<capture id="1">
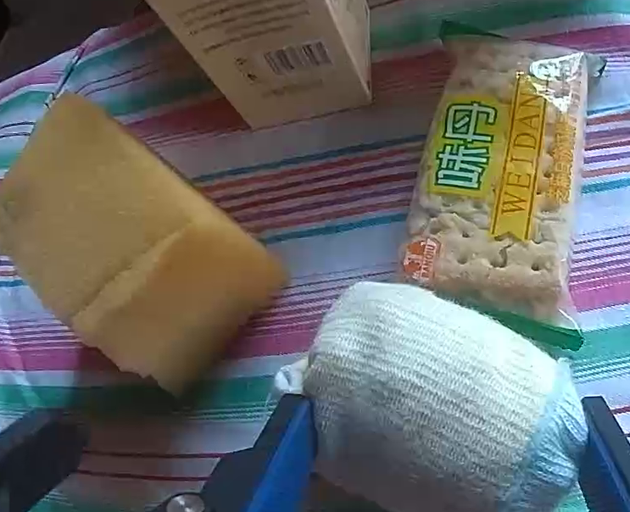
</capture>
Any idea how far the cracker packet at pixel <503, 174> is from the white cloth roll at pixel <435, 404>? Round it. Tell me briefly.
About 7 centimeters, straight-line.
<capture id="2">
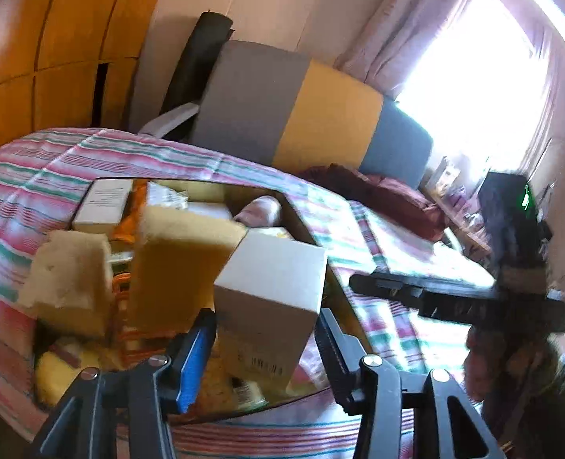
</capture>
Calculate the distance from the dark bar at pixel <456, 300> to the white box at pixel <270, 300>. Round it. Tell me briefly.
That's roughly 10 centimeters.
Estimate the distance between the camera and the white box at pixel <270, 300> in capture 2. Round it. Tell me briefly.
The depth is 9 centimeters.
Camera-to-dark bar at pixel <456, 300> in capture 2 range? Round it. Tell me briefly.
10 centimeters, roughly.
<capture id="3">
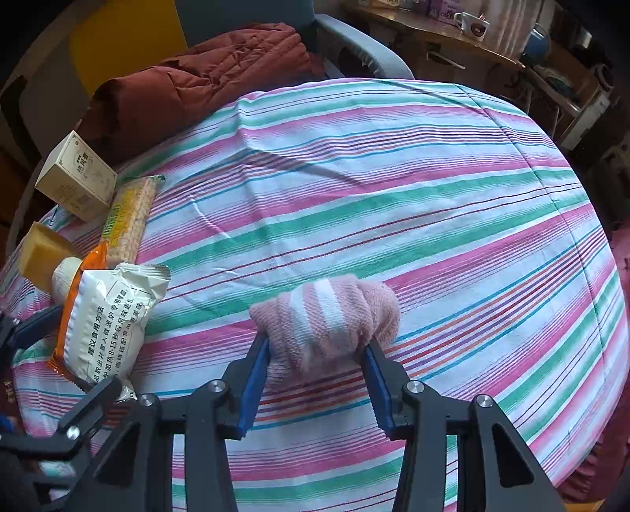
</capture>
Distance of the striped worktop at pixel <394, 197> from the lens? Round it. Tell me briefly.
The depth is 17 centimeters.
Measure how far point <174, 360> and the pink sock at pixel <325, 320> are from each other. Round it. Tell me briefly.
Best guess: 12 centimeters.
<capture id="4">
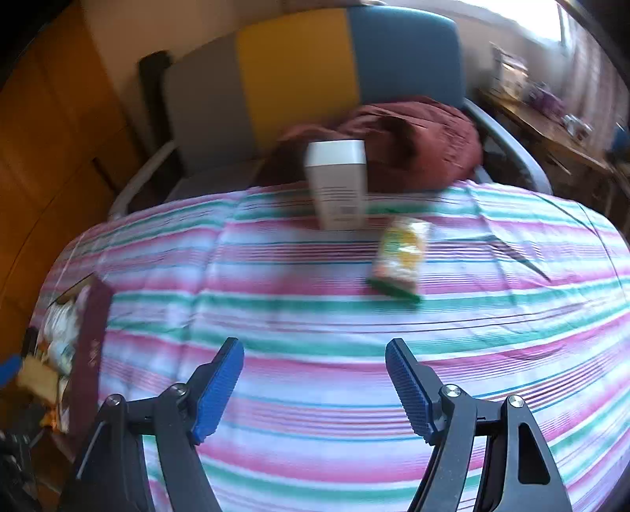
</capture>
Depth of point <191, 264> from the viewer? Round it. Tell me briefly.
The camera is 31 centimeters from point <191, 264>.
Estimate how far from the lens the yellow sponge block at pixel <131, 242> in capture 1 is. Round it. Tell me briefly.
11 centimeters or so.
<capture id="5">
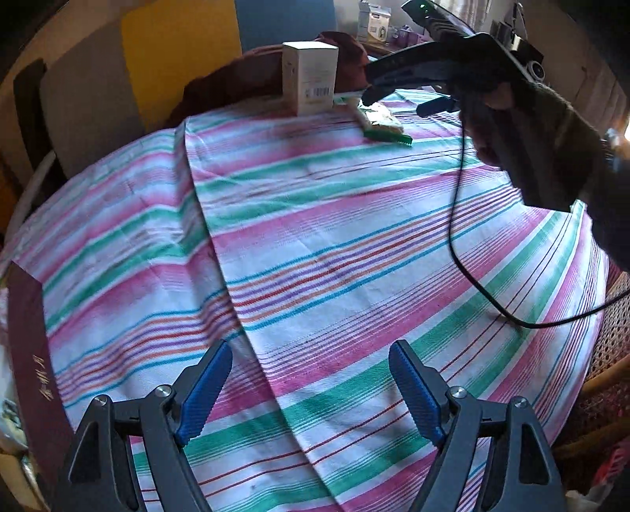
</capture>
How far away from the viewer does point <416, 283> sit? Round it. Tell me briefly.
Estimated at 15 centimeters.
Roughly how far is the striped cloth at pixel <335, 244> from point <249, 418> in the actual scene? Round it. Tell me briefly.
I get 12 centimeters.
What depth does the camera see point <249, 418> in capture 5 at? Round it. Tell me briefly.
The camera is 11 centimeters from point <249, 418> in capture 5.
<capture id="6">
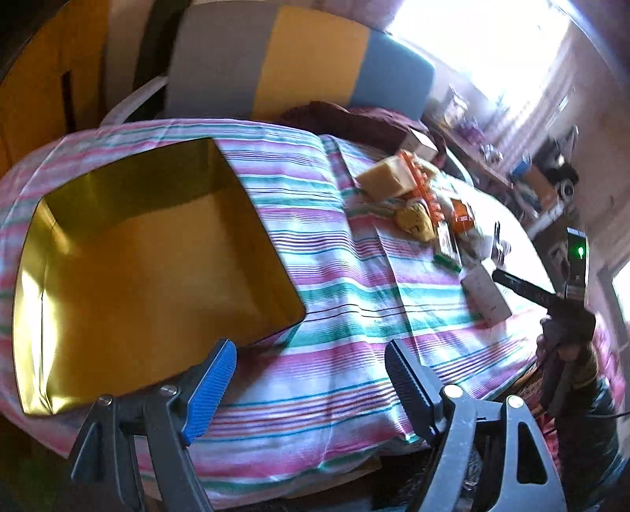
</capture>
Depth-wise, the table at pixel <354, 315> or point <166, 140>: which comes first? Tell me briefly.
The closer one is the table at pixel <354, 315>.
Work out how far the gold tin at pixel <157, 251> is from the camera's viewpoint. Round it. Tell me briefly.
Roughly 22 centimeters from the viewpoint.
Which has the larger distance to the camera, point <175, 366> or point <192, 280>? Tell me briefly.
point <192, 280>
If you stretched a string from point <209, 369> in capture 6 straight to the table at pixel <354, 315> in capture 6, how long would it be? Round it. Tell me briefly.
About 18 centimeters, straight-line.
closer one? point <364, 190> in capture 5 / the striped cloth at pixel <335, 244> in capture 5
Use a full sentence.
The striped cloth at pixel <335, 244> in capture 5 is in front.
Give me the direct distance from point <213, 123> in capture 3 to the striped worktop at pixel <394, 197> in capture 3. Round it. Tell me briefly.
Around 21 centimeters.
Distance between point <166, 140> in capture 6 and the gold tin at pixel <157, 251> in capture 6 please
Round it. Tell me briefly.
Just about 25 centimeters.
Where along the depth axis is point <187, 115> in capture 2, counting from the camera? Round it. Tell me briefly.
About 80 centimeters.
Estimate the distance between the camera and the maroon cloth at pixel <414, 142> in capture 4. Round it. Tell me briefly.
Around 22 centimeters.
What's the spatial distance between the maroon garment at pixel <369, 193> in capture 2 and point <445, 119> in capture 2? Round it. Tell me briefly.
Roughly 117 centimeters.
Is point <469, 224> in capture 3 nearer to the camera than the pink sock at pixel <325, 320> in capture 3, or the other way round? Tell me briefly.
The pink sock at pixel <325, 320> in capture 3.
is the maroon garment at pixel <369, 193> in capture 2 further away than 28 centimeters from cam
yes
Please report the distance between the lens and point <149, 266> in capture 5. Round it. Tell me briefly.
Roughly 15 centimeters from the viewpoint.
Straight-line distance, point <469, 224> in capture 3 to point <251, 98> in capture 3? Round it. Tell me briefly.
It comes to 27 centimeters.
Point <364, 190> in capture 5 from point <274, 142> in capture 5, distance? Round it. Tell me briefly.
roughly 11 centimeters
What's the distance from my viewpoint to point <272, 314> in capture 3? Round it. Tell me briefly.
Looks like 11 centimeters.
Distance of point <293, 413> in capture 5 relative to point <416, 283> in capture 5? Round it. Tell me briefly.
Around 11 centimeters.
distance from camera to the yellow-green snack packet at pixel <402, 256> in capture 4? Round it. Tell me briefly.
It's 24 centimeters away.
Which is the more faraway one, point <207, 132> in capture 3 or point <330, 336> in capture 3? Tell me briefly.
The more distant is point <207, 132> in capture 3.
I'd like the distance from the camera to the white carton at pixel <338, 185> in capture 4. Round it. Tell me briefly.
I'd say 23 centimeters.
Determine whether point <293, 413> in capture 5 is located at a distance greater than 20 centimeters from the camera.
no
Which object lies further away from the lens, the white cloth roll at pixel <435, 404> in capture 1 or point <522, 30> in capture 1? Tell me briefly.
Point <522, 30> in capture 1, I'd say.
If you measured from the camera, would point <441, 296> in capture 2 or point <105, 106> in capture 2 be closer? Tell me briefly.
Closer: point <441, 296> in capture 2
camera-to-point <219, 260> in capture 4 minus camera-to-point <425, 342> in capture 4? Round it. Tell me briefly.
By about 9 centimeters.
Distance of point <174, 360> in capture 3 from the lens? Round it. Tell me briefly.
It's 14 centimeters away.
